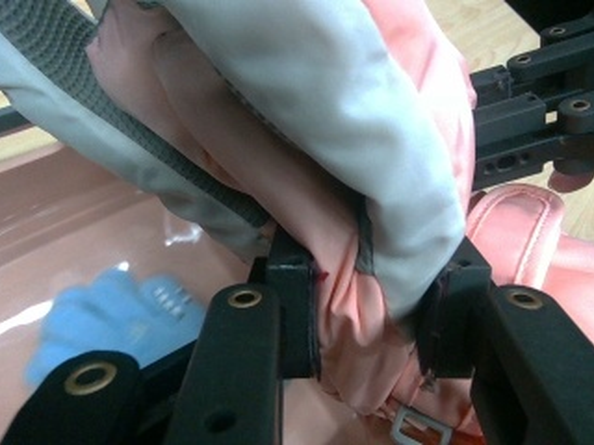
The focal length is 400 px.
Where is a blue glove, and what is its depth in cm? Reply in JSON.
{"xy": [125, 316], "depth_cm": 23.0}
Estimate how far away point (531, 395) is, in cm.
5.6
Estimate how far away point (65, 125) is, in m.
0.079
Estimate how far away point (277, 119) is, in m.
0.064
